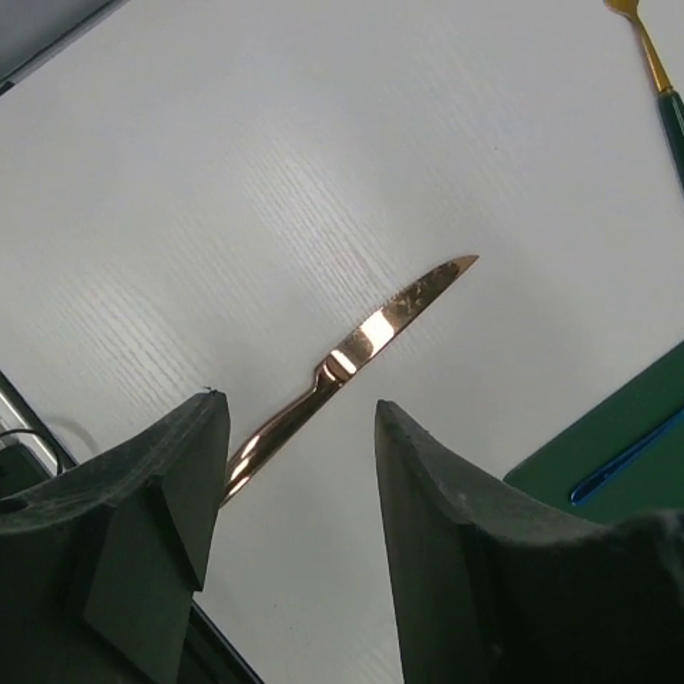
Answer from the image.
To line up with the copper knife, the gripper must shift right.
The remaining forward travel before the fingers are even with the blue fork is 8.4cm.
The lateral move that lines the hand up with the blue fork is 19.4cm to the right.
